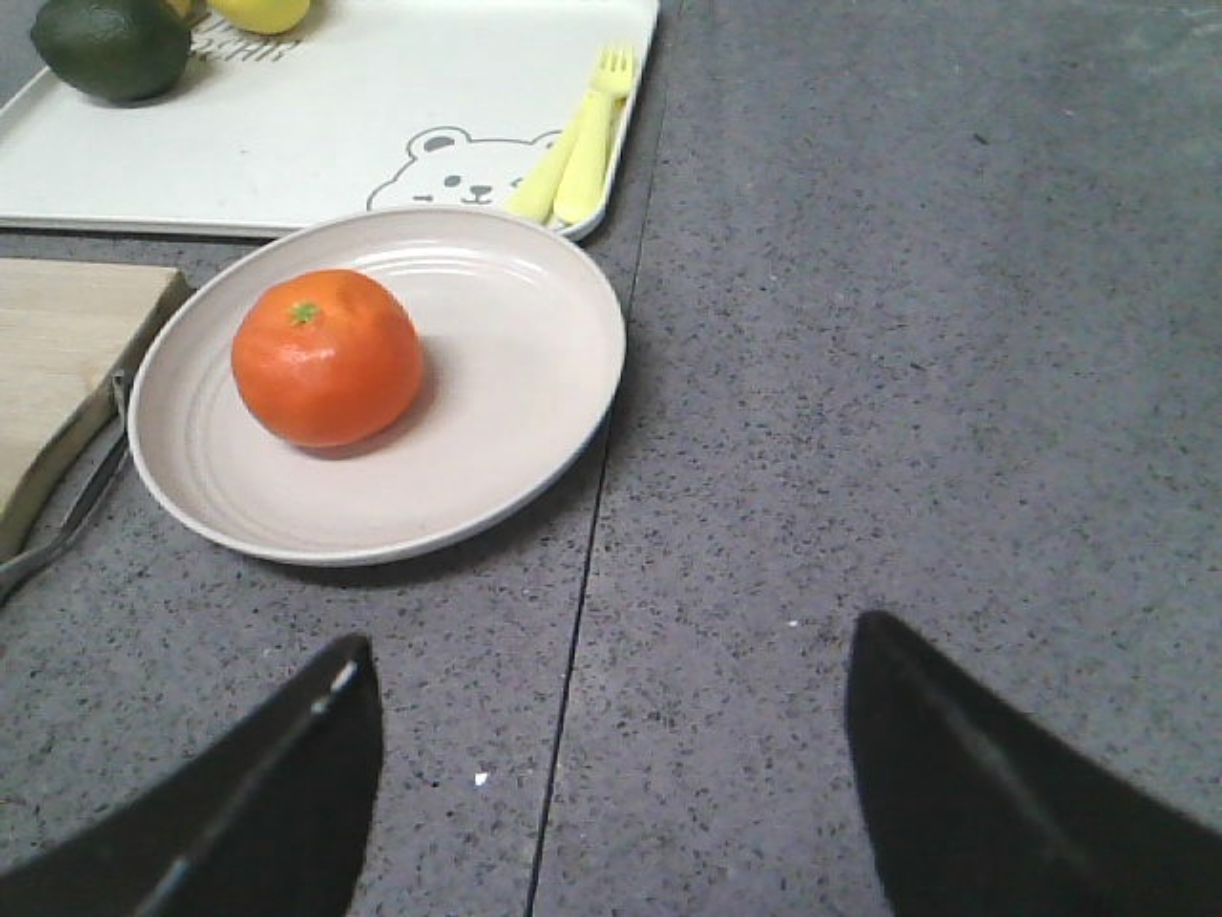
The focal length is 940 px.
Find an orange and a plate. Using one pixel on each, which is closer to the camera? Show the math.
Orange: at (329, 354), depth ≈ 34.6 cm
Plate: at (516, 314), depth ≈ 42.3 cm
Compare the depths: 34.6 < 42.3
Closer: orange
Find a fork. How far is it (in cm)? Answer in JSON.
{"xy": [583, 180], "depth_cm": 47.4}
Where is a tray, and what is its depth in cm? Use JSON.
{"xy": [392, 104], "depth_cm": 55.6}
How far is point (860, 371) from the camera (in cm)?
39.0
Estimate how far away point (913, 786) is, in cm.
9.4
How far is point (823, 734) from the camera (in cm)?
29.1
